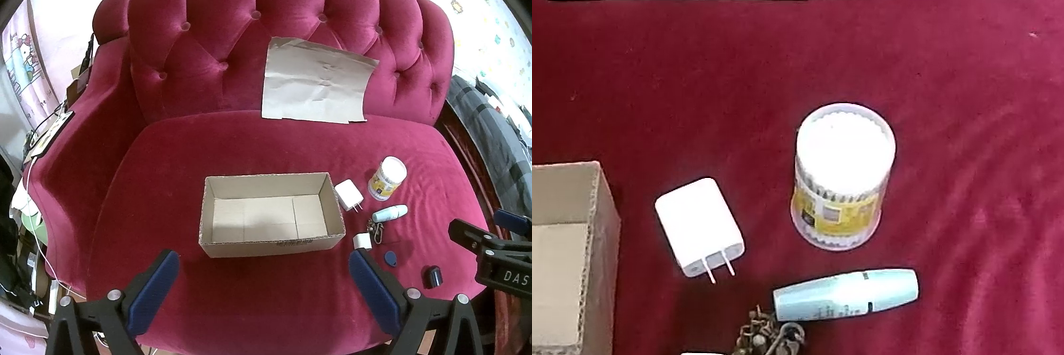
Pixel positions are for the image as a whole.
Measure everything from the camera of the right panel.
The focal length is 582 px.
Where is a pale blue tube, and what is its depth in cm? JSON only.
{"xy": [845, 293], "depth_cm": 33.7}
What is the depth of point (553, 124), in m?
0.415
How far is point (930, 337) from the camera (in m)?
0.348
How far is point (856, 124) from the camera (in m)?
0.324
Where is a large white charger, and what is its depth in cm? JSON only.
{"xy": [701, 227], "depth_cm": 35.3}
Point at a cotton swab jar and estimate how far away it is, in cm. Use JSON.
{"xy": [845, 173], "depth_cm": 31.4}
